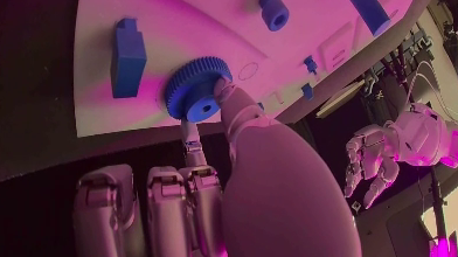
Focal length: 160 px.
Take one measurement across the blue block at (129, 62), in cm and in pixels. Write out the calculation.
True size: about 3.2 cm
Opposite edges: (129, 18), (129, 97)
Size in pixels = 97 - 18 = 79 px
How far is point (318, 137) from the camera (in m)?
2.384
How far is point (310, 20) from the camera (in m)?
0.108
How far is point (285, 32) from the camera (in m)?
0.107
